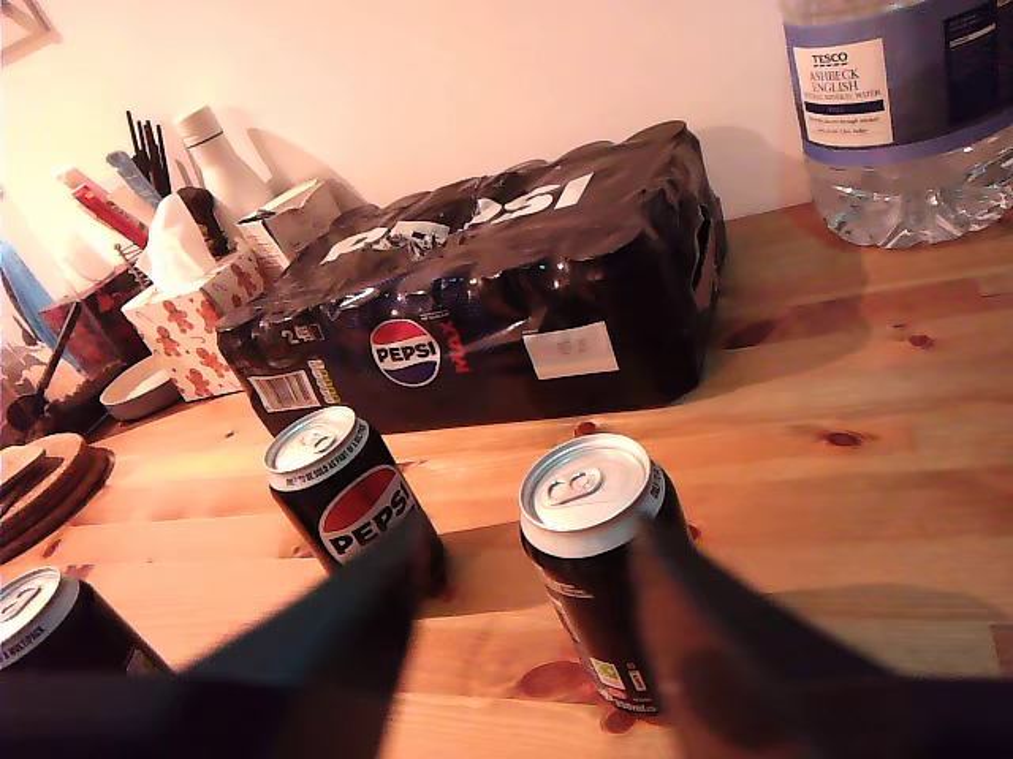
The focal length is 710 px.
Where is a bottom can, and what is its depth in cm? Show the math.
Location: (589, 490)
Edge pixels: (584, 663), (606, 433)
Apparent span = √((606 − 584)² + (663 − 433)²) = 231 px
Physical span ≈ 9.7 cm
Distance from the camera = focal length × physical span ÷ apparent span = 710 × 9.7 ÷ 231 = 29.8 cm
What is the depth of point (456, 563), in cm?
43.5
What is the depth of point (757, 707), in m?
0.080
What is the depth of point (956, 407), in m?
0.394
